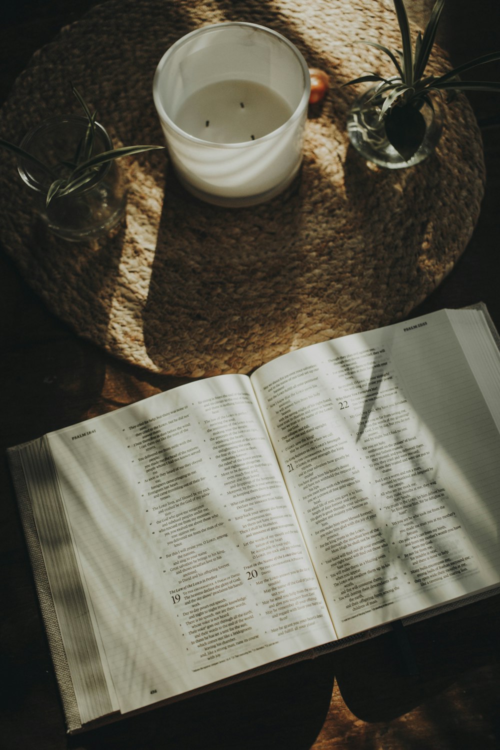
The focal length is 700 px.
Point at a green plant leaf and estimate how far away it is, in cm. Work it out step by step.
Pixel: (113, 156)
Edges: (74, 170), (164, 146)
Span in pixels = √((164 − 74)² + (170 − 146)²) = 93 px
Actual span ≈ 6.2 cm
Distance = focal length × actual span / span in pixels = 700 × 6.2 / 93 = 46.7 cm
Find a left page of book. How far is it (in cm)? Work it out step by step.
Pixel: (187, 540)
Edges: (154, 396), (217, 678)
Span in pixels = √((217 − 154)² + (678 − 396)²) = 289 px
Actual span ≈ 20.2 cm
Distance = focal length × actual span / span in pixels = 700 × 20.2 / 289 = 48.9 cm
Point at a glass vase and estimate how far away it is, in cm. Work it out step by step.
Pixel: (83, 200)
Edges: (44, 121), (100, 233)
Span in pixels = √((100 − 44)² + (233 − 121)²) = 125 px
Actual span ≈ 9.3 cm
Distance = focal length × actual span / span in pixels = 700 × 9.3 / 125 = 52.1 cm
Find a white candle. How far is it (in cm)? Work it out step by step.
Pixel: (234, 111)
Edges: (225, 24), (241, 204)
Span in pixels = √((241 − 225)² + (204 − 24)²) = 181 px
Actual span ≈ 12.7 cm
Distance = focal length × actual span / span in pixels = 700 × 12.7 / 181 = 49.1 cm
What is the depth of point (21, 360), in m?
0.55
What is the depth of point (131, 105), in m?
0.55
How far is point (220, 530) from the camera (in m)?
0.49
